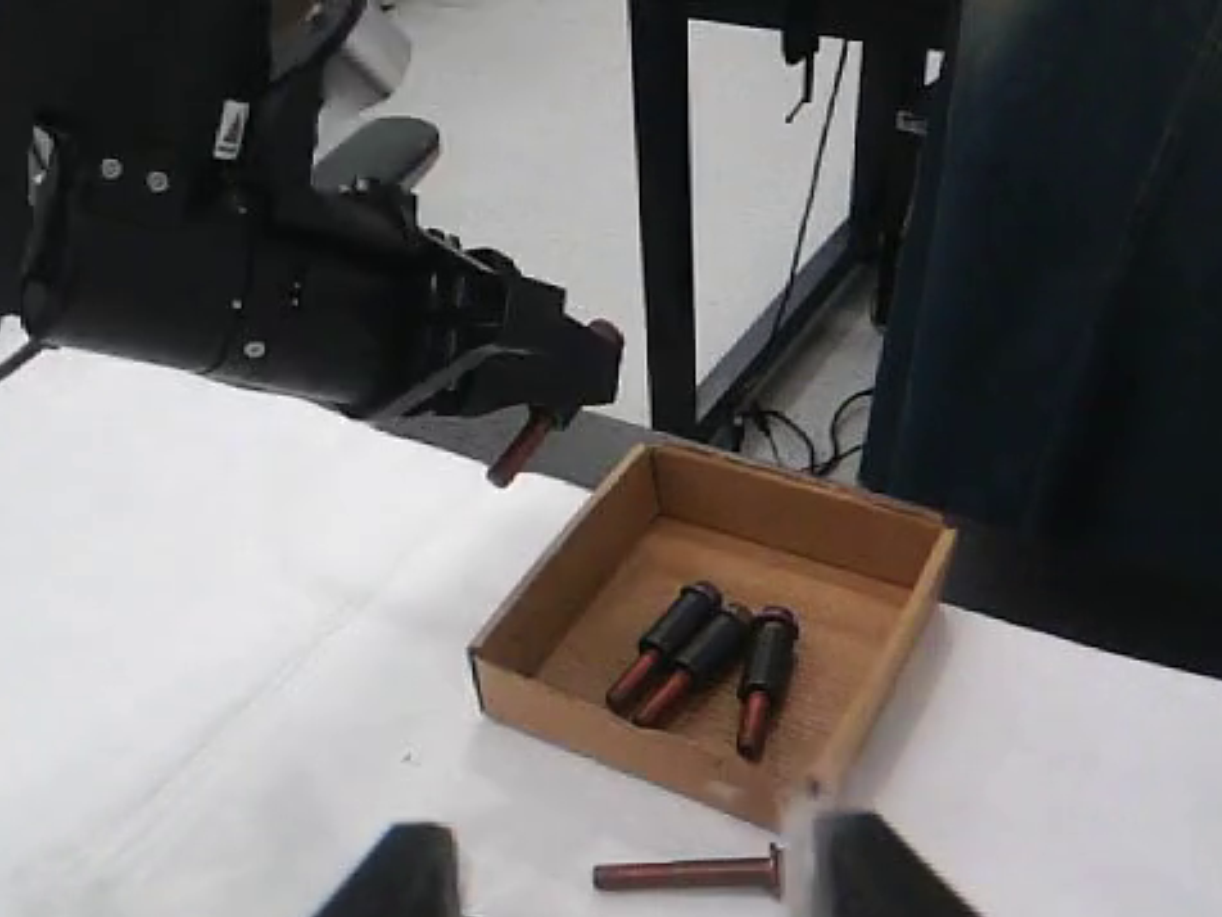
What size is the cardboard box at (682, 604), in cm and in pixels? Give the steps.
Actual size: about 15.5 cm
Edges: (550, 552), (891, 687)
Apparent size = sqrt((891 - 550)^2 + (687 - 552)^2) = 367 px
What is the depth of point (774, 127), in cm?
255.7
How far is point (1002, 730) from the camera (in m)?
0.51
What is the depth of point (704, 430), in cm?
174.1
